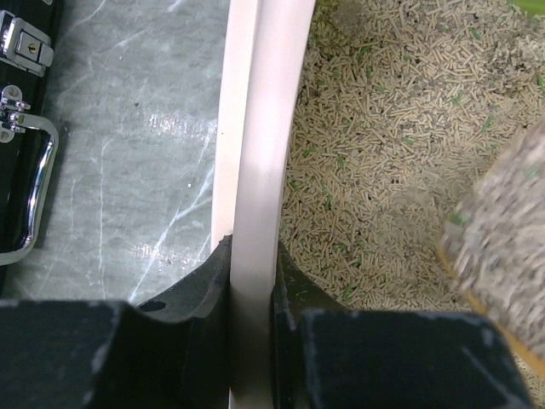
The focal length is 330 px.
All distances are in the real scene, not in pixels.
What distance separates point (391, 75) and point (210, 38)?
0.129m

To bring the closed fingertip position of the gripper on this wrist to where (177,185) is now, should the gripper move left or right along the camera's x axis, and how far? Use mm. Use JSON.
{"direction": "left", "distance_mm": 63}

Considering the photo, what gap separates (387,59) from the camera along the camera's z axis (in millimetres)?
223

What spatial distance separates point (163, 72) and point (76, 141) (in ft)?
0.271

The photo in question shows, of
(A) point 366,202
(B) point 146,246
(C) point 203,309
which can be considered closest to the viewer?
(C) point 203,309

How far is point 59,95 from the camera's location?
0.244 metres

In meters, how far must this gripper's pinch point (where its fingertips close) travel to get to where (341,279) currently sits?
0.103

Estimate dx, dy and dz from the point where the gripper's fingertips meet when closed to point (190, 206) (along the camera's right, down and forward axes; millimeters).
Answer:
(-54, -18, 97)

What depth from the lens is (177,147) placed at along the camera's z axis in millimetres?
244

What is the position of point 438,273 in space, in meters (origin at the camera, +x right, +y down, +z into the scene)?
(0.118, 0.047, 0.232)

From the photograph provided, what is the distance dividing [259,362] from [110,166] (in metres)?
0.202

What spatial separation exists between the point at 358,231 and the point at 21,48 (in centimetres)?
24.1

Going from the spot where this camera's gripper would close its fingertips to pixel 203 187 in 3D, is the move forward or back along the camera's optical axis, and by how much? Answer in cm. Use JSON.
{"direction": "forward", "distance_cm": 9.6}

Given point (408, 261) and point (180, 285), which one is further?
point (408, 261)

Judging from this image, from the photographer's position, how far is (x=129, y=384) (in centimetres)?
3.9

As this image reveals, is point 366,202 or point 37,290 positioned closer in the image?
point 366,202

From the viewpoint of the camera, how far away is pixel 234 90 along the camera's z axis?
0.145 meters

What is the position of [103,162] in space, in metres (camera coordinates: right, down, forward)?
(-0.125, -0.033, 0.246)

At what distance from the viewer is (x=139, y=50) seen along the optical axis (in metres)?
0.240

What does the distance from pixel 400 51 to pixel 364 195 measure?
0.100 metres

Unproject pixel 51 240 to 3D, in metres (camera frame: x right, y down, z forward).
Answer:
(-0.167, 0.026, 0.251)

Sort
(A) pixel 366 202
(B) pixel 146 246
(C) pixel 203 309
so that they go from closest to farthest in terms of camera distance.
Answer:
(C) pixel 203 309 < (A) pixel 366 202 < (B) pixel 146 246

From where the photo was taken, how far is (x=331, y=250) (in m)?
0.228

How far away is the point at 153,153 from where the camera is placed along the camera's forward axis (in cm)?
24.5

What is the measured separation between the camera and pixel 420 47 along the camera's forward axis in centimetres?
22.2

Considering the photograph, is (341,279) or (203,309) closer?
(203,309)

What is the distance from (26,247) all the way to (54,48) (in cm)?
14.7
